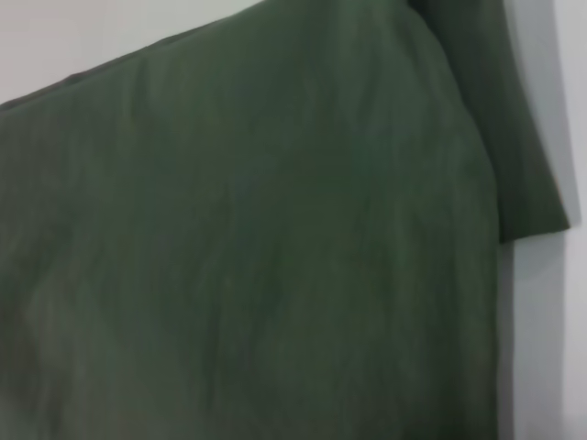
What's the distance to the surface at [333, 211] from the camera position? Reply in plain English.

In this image, the depth of the surface at [333, 211] is roughly 0.244m.

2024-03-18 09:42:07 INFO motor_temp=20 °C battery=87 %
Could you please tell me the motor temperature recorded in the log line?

20 °C

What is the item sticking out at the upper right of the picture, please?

What looks like a shirt sleeve

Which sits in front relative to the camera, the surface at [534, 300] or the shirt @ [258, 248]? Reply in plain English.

Comparing the surface at [534, 300] with the shirt @ [258, 248], the nearer to the camera is the surface at [534, 300].

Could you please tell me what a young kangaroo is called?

A young kangaroo is called a joey.

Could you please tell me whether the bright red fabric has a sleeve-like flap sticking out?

It does, but the fabric is dark green.

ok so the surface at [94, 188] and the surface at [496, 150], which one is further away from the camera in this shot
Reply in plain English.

Looking at the surface at [94, 188] and the surface at [496, 150], the one further back is the surface at [94, 188].

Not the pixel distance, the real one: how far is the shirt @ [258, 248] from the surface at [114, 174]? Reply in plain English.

The shirt @ [258, 248] and the surface at [114, 174] sit about 0.116m from each other.

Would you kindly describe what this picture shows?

A dark green piece of clothing, which looks like a shirt, lies on a pale surface in a slightly blurry close-up.

